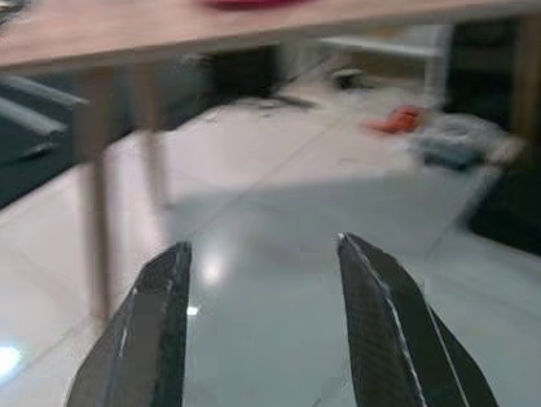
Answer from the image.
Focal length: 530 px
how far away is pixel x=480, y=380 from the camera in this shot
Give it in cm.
8.4 centimetres.
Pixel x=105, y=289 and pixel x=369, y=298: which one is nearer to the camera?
Pixel x=369, y=298.
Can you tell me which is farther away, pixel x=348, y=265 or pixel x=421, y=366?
Pixel x=348, y=265.
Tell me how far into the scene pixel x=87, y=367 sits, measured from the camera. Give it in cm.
7.7 centimetres.
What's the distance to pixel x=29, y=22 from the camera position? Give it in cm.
76.6 centimetres.
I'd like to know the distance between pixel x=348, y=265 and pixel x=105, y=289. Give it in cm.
86.9 centimetres.
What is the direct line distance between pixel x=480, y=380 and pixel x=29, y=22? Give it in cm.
84.4 centimetres.
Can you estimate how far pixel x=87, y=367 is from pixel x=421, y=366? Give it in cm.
4.7 centimetres.
